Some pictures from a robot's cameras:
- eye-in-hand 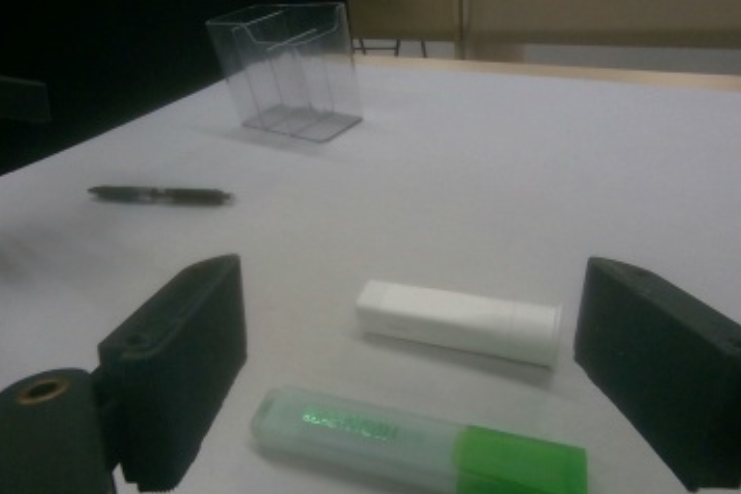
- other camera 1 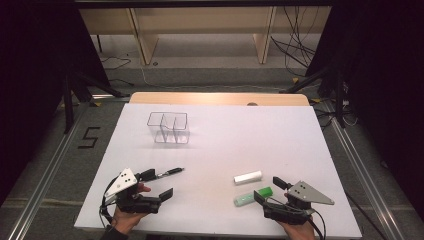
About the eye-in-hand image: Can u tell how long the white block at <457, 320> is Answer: 0.088 m.
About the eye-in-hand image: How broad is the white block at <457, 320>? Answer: 0.024 m.
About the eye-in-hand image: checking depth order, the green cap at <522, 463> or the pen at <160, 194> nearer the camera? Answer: The green cap.
